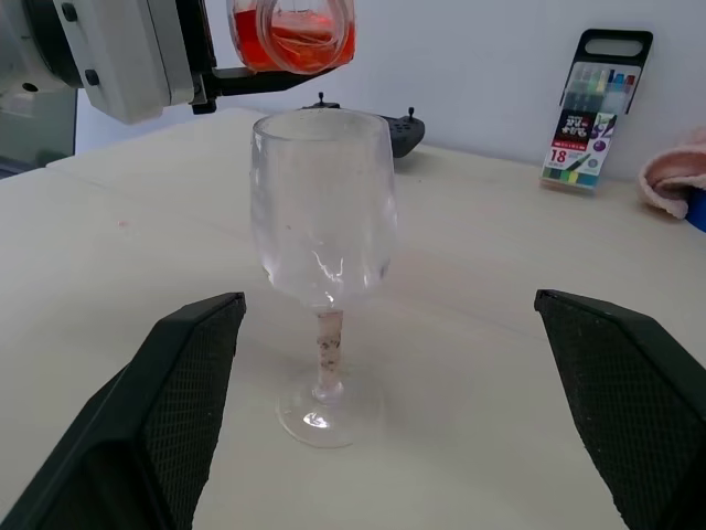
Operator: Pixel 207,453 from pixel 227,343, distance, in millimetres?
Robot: 22 mm
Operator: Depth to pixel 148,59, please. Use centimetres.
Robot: 15.4 cm
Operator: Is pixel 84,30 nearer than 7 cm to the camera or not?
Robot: No
